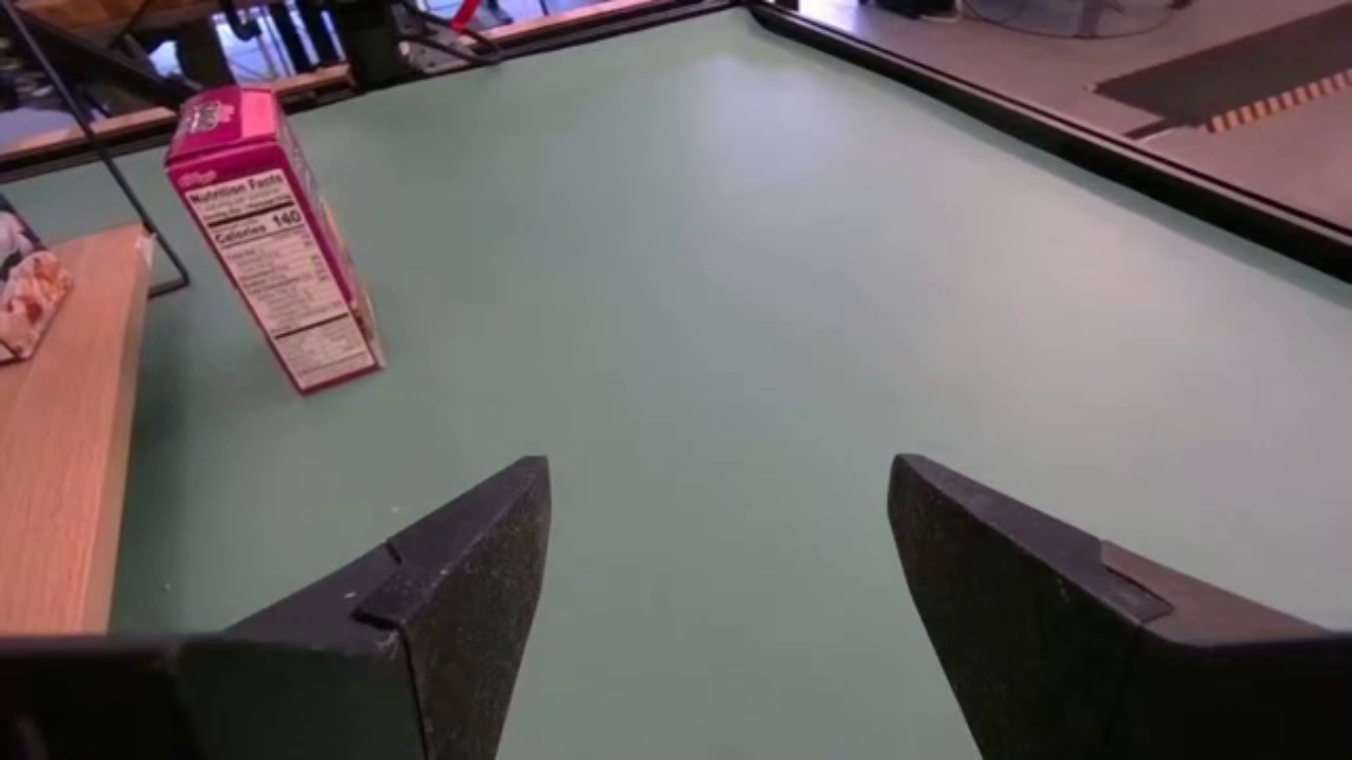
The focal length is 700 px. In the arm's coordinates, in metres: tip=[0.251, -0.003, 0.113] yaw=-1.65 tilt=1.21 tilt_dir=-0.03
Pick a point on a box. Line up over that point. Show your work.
Box: pixel (241, 178)
Where the gripper would land: below the picture
Offset right in the picture ≈ -0.187 m
Offset up in the picture ≈ 0.191 m
Picture right, in the arm's axes = (cos(yaw), sin(yaw)) = (cos(-1.65), sin(-1.65)) = (-0.079, -0.997)
Picture up, in the arm's axes = (-sin(yaw), cos(yaw)) = (0.997, -0.079)
Move = offset right × picture right + offset up × picture up = -0.187 × (-0.079, -0.997) + 0.191 × (0.997, -0.079) = (0.205, 0.171) m
New position = tip + move = (0.251, -0.003) + (0.205, 0.171) = (0.456, 0.168) m
Distance to move = √(0.205² + 0.171²) = 0.267 m
Lined up already (within 0.02 m)? 0.267 ≥ 0.02, so no
